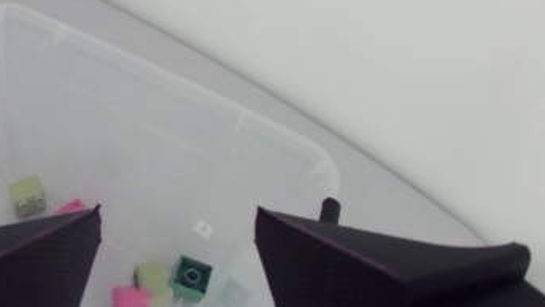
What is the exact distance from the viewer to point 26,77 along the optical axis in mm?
228

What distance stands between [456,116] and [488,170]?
113 mm

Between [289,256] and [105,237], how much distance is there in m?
0.266

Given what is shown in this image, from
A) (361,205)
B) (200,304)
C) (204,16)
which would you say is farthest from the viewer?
(204,16)

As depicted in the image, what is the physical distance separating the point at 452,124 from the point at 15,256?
0.538 meters

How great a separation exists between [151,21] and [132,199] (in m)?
0.393

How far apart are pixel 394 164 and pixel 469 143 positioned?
128 mm

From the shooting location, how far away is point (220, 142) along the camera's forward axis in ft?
0.776

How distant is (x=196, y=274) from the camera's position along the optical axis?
301mm

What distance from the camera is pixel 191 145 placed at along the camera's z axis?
242 mm

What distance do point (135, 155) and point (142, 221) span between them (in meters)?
0.080

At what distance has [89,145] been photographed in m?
0.259

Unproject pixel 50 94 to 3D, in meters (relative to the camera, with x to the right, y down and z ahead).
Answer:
(-0.168, -0.044, 0.236)

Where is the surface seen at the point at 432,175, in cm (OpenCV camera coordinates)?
(26.2, 3.9, 54.5)

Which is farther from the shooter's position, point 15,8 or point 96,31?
point 96,31

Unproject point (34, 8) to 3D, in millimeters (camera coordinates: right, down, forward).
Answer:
(-392, -246, 477)

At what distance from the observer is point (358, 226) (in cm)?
44.7

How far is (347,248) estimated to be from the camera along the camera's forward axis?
0.239ft

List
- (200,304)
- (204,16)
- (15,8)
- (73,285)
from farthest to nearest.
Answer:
(204,16) → (200,304) → (15,8) → (73,285)

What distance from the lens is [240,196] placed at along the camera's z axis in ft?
0.856

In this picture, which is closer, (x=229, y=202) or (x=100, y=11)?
(x=229, y=202)

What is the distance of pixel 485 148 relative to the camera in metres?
0.483

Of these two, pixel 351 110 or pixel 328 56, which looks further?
pixel 351 110
